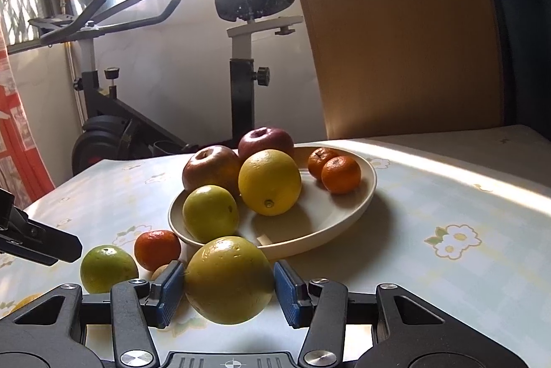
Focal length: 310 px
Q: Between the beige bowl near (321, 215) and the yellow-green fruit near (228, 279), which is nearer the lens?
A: The yellow-green fruit is nearer the lens.
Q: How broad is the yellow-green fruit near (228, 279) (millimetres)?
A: 38 millimetres or so.
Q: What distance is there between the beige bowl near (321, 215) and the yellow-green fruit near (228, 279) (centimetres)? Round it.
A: About 16 centimetres.
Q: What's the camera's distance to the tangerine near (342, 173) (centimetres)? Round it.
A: Approximately 27 centimetres.
